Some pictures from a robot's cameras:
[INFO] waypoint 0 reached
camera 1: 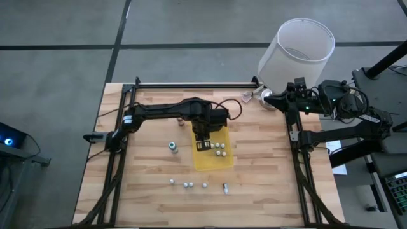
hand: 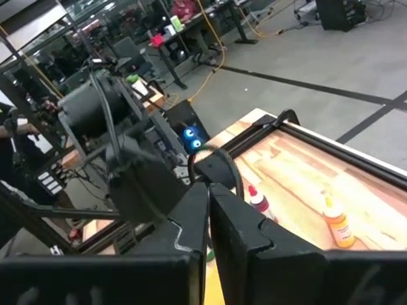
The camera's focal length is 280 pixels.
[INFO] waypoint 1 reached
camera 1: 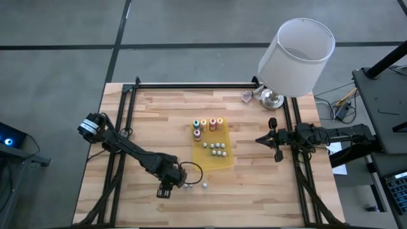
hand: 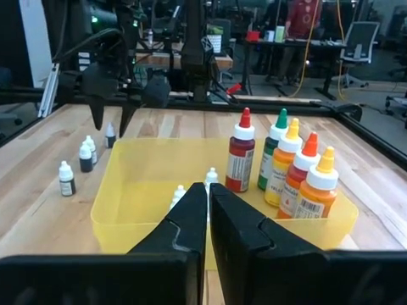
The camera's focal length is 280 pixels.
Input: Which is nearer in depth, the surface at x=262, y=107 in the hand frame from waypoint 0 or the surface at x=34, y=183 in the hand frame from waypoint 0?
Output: The surface at x=34, y=183 in the hand frame from waypoint 0.
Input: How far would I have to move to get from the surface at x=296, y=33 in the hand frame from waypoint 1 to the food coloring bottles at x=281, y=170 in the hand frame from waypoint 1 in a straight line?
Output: 423cm.
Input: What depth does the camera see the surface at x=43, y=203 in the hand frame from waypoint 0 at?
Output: 176cm.
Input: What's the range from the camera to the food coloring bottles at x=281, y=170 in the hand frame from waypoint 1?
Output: 35cm.
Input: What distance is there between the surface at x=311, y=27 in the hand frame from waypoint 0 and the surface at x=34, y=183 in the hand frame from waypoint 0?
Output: 392cm.
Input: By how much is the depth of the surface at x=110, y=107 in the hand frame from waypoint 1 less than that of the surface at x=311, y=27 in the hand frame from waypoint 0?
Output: 319cm.
